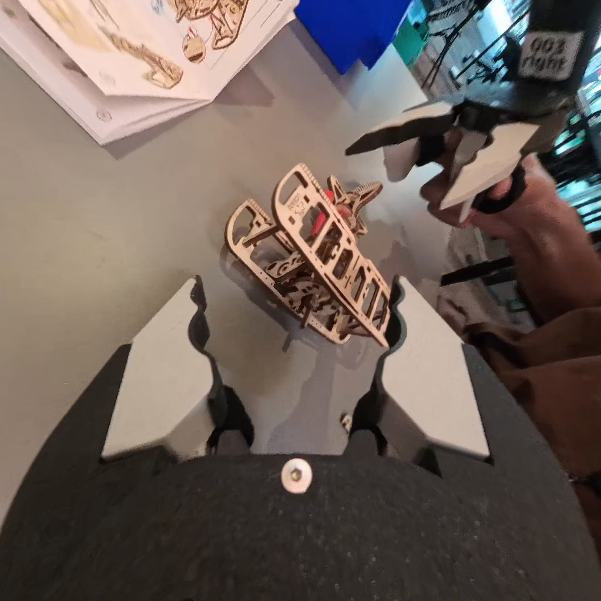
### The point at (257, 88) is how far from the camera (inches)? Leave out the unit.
8.6

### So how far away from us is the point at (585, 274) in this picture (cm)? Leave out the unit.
29.6

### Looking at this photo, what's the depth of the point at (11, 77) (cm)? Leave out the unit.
12.5

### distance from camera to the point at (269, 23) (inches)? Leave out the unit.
6.8

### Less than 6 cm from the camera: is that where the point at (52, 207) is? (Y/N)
N

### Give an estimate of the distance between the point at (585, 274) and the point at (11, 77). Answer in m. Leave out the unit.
0.514

